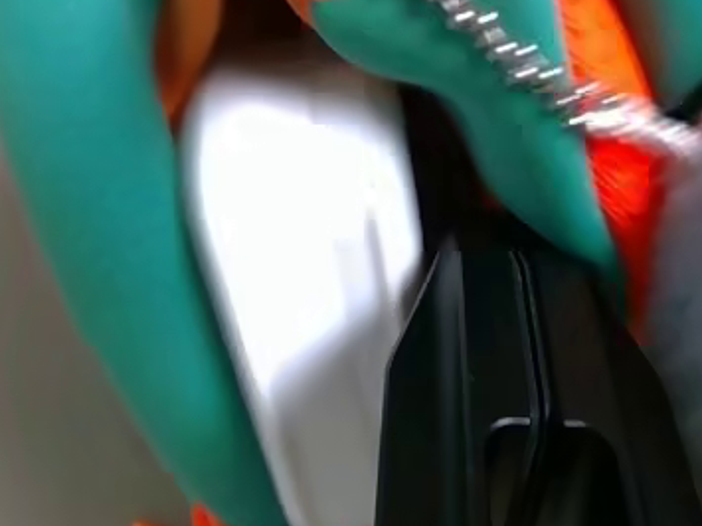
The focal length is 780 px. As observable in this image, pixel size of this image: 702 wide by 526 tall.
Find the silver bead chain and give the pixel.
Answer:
[489,32]

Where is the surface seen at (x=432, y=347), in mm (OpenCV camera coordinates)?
(10, 10, 95)

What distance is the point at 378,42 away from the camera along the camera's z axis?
10.3cm

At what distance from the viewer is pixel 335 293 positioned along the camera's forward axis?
0.372 ft

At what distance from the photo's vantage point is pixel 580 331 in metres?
0.098

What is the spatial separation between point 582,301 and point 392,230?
29 mm

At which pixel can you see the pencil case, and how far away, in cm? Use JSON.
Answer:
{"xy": [301, 287], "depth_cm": 11.3}

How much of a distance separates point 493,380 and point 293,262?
1.38 inches

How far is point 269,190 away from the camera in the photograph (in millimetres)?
111

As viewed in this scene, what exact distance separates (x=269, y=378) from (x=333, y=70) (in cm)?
4.6

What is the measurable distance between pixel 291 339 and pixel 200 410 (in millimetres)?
18

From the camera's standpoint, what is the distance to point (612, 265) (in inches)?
4.29

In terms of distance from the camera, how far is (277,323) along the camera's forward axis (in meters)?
0.113

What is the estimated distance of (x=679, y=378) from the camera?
9.8 centimetres

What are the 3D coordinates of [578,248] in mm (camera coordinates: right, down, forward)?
(32, -2, 109)

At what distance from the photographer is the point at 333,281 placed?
4.45 inches
